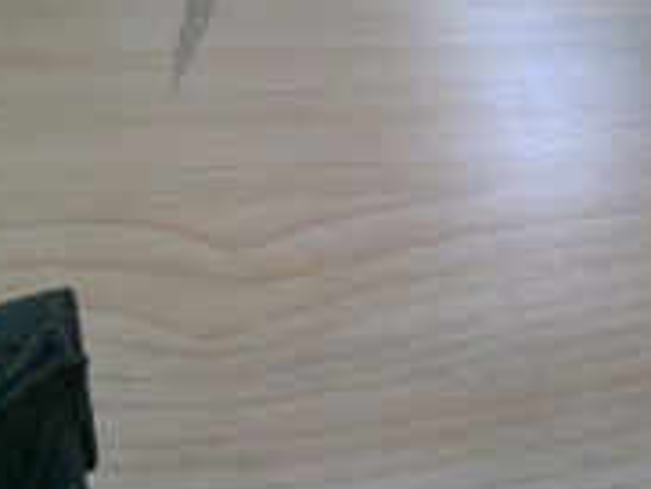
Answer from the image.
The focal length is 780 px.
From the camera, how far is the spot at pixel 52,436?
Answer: I'd say 8.1 centimeters.
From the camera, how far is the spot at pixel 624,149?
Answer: I'd say 19.5 centimeters.
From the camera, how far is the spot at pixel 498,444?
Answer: I'd say 13.4 centimeters.
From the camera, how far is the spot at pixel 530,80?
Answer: I'd say 22.0 centimeters.
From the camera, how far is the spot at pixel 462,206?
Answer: I'd say 18.2 centimeters.
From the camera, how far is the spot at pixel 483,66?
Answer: I'd say 22.7 centimeters.
